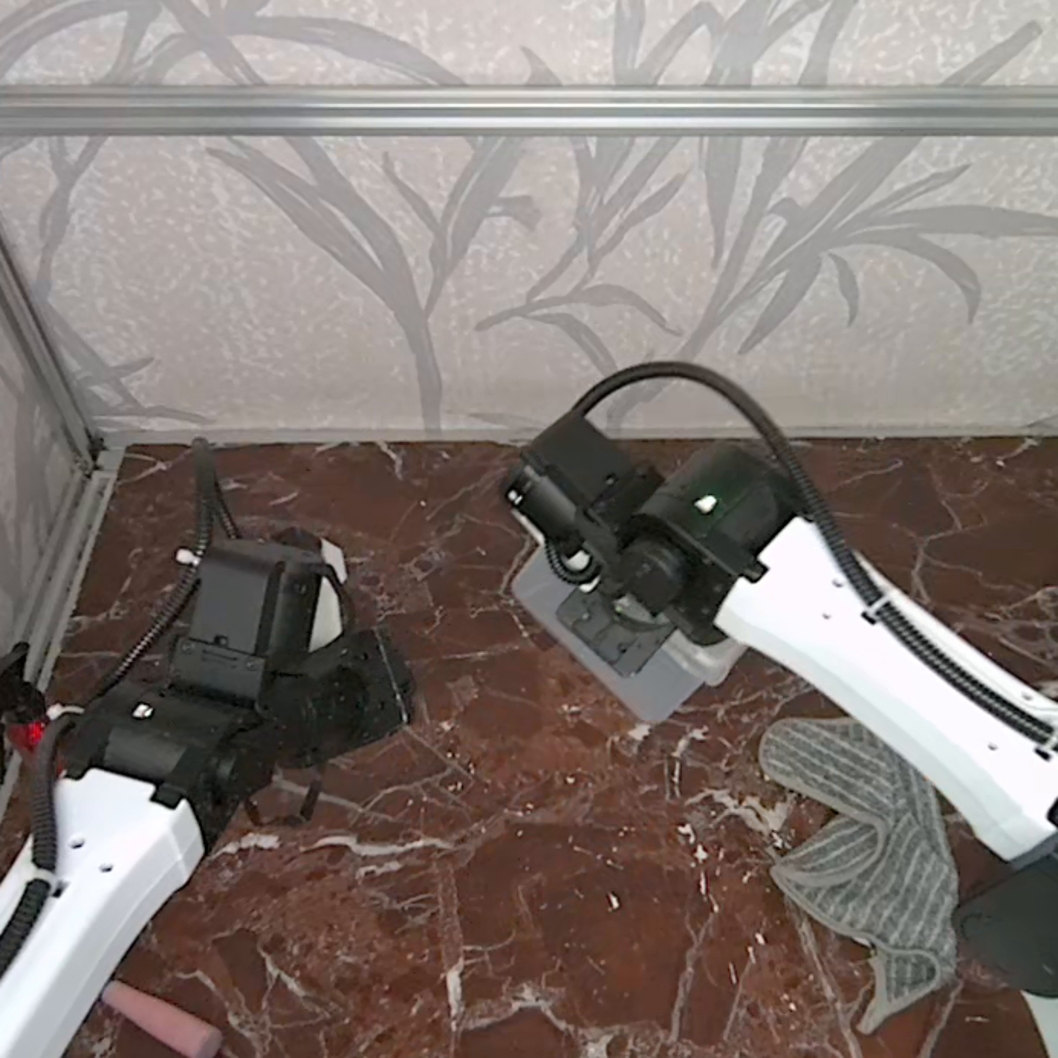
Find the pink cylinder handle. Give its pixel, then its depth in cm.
(170, 1026), 82.7 cm
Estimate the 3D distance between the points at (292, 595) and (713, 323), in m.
0.676
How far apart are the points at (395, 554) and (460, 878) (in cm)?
35.3
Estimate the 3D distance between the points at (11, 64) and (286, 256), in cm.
27.3
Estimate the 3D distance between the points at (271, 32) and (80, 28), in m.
0.156
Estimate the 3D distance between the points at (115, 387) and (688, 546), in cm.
89.1
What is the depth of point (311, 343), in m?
1.172
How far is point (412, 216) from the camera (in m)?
1.061
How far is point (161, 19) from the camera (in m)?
0.914
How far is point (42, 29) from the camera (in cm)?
92.1
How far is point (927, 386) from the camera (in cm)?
122.8
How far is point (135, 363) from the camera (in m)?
1.188
